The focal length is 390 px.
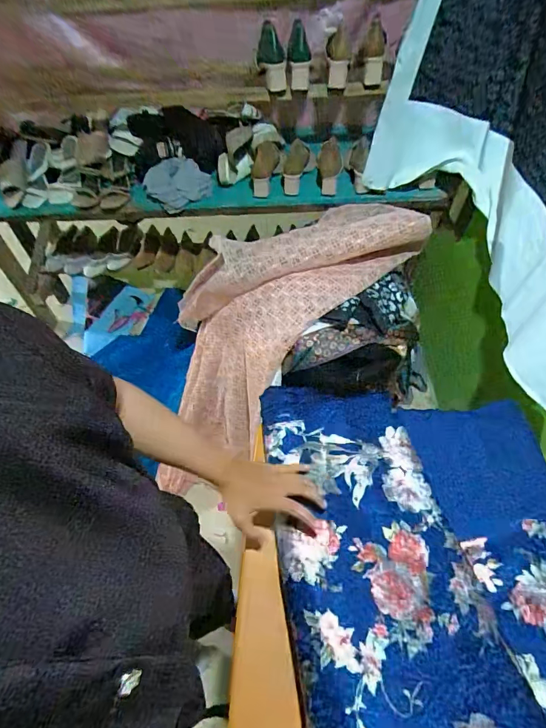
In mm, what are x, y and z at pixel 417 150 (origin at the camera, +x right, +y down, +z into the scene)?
(400, -594, 1082)

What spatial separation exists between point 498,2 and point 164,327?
1.363 metres

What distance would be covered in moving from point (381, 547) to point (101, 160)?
1.256 m

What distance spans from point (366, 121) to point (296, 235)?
2.209 feet

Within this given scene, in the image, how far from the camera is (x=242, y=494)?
20.87 inches

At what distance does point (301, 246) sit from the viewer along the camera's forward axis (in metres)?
0.944

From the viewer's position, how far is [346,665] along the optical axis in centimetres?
44.3

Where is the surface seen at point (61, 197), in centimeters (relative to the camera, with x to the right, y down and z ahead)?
(-62.5, -49.3, 115.2)

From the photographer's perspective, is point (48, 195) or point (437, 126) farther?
point (48, 195)

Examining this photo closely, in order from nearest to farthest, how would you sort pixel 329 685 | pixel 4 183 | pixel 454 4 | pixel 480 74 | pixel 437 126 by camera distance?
pixel 329 685 → pixel 454 4 → pixel 480 74 → pixel 437 126 → pixel 4 183

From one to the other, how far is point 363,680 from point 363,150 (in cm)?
116.6

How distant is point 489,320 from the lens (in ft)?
4.600

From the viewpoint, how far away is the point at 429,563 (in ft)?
1.720

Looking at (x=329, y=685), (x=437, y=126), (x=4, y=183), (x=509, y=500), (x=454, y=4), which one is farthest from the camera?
(x=4, y=183)

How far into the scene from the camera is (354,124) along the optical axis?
4.575 ft

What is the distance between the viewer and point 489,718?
16.66 inches

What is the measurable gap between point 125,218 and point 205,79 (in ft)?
1.464

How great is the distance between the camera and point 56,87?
1099mm

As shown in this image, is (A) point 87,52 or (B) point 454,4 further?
(A) point 87,52

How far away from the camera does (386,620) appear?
0.475 meters

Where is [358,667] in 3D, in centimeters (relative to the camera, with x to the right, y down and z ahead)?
(9.7, 34.4, 44.2)

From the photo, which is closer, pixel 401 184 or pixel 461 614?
pixel 461 614

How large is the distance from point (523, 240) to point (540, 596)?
29.17 inches
